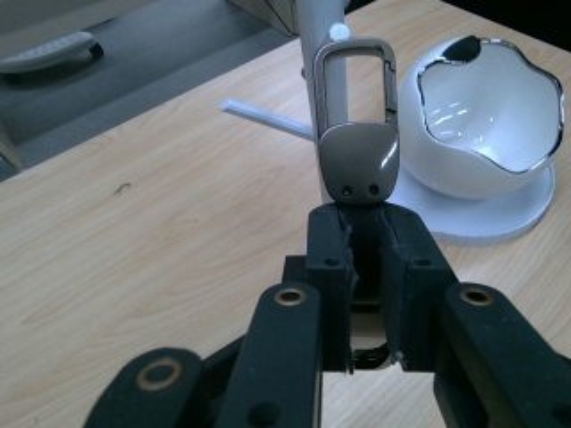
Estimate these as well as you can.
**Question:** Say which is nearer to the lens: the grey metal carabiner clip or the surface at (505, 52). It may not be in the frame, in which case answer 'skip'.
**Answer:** Of the surface at (505, 52) and the grey metal carabiner clip, the one nearer the lens is the grey metal carabiner clip.

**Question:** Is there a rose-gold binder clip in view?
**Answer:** no

